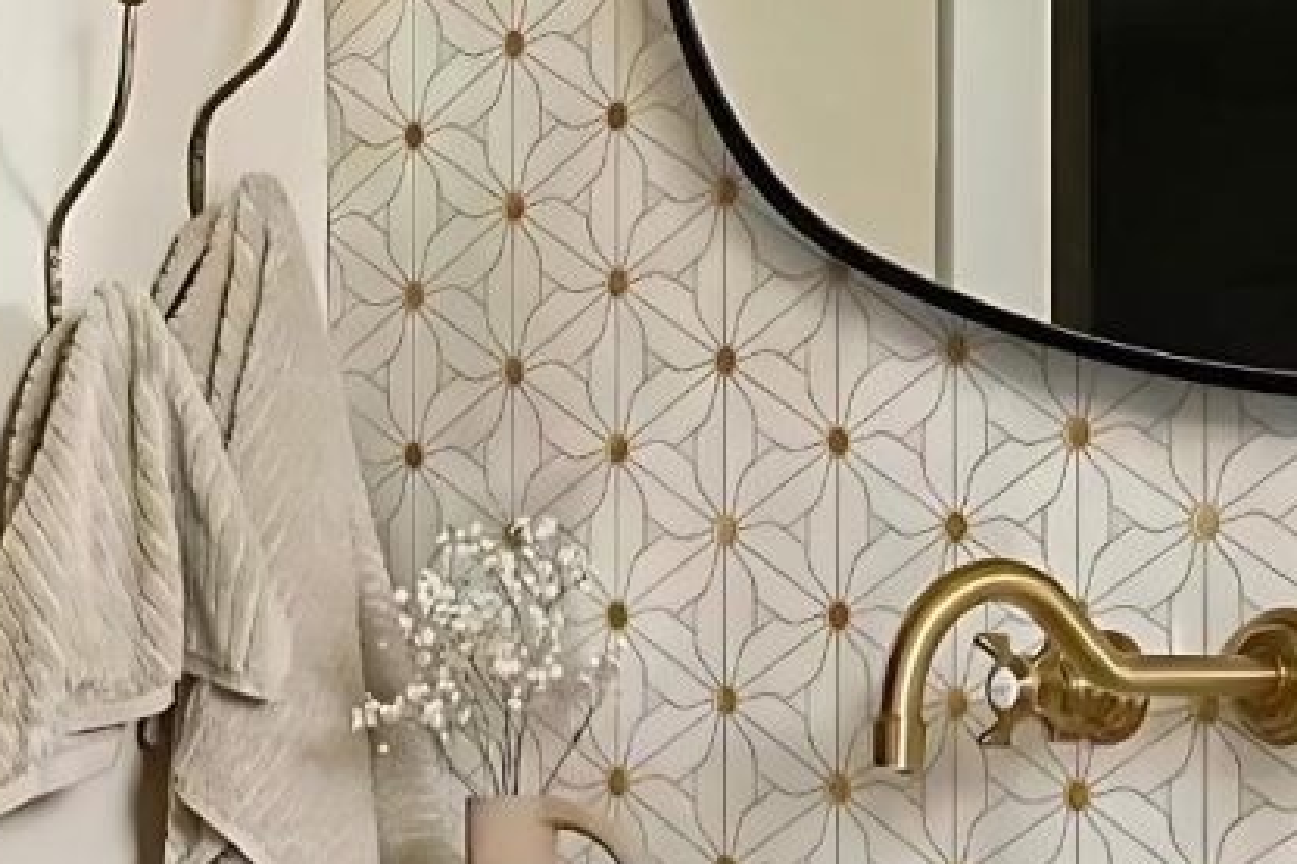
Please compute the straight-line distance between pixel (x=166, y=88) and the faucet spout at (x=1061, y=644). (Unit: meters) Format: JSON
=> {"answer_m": 0.641}
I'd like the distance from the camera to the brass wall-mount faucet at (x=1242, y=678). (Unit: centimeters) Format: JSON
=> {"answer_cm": 215.2}
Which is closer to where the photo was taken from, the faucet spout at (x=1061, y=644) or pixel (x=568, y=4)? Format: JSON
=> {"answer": "faucet spout at (x=1061, y=644)"}
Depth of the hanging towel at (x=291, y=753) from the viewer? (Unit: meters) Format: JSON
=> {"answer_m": 2.433}
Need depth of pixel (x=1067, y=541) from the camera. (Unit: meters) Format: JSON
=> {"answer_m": 2.282}
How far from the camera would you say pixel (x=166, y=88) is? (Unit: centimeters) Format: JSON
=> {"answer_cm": 255.6}
